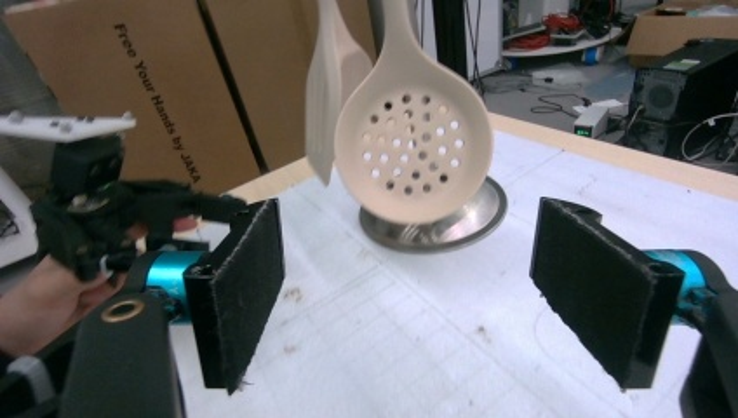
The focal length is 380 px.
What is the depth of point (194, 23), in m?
1.545
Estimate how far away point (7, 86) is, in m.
2.003
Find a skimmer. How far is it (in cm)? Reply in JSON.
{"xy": [416, 148], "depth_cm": 25.8}
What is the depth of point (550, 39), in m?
2.455
